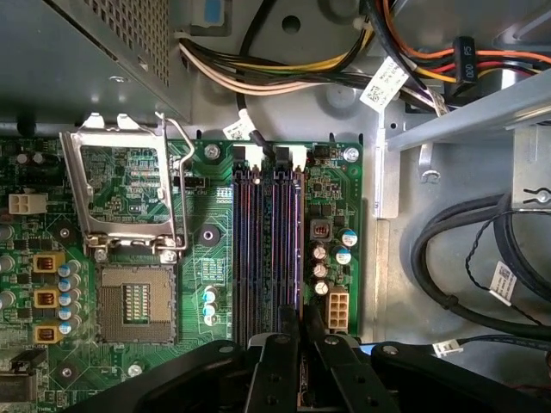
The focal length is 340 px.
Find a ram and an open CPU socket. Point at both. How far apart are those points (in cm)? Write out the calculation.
Ram: at (298, 257), depth ≈ 16.4 cm
Open CPU socket: at (133, 305), depth ≈ 17.8 cm
Offset in the image plane ≈ 9.0 cm
Depth offset = 17.8 - 16.4 = 1.4 cm
Straight-line distance = √(offset in the image plane² + depth offset²) = √(9.0² + 1.4²) = 9.1 cm
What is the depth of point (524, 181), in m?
0.14
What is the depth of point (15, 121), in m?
0.18
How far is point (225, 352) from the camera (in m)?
0.10
